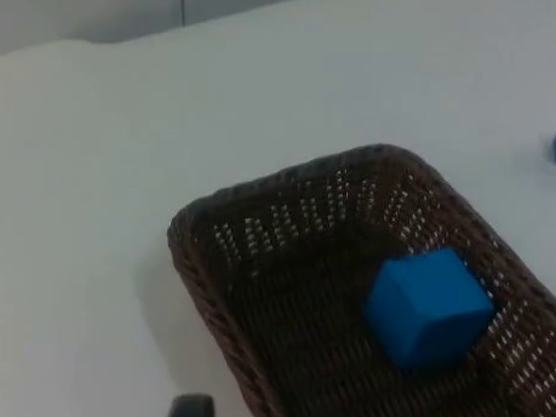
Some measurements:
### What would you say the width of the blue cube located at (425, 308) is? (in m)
roughly 0.07 metres

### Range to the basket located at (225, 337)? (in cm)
I'd say 43 centimetres.

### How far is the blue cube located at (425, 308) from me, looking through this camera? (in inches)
17 inches, roughly.

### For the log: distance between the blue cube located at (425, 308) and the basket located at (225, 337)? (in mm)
About 121 millimetres, straight-line.

